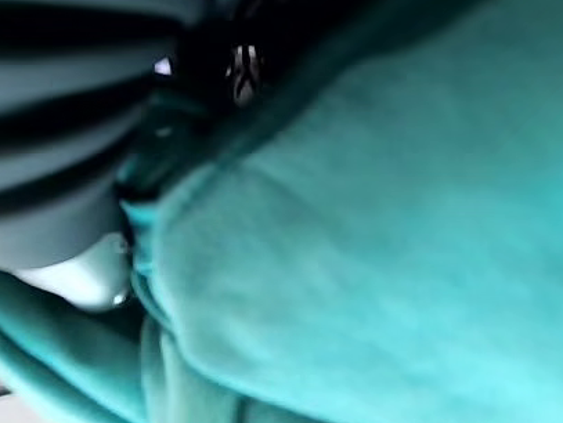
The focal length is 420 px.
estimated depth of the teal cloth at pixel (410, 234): 7.4 cm
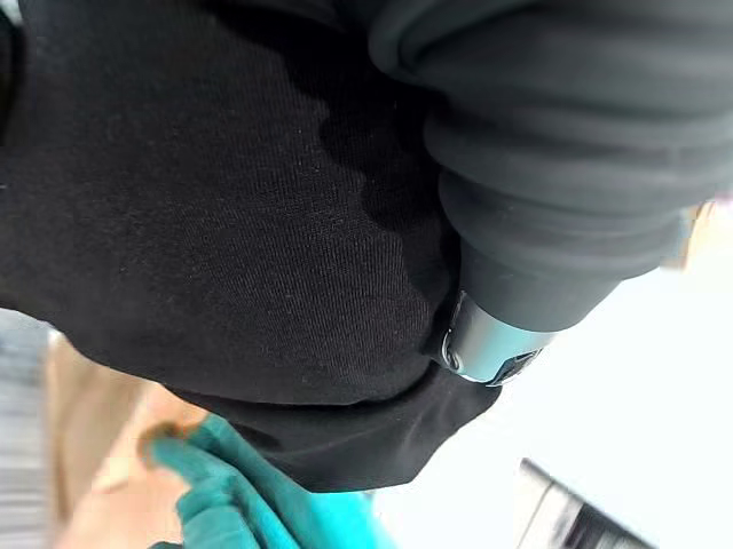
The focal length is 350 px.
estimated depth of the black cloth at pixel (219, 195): 7.4 cm
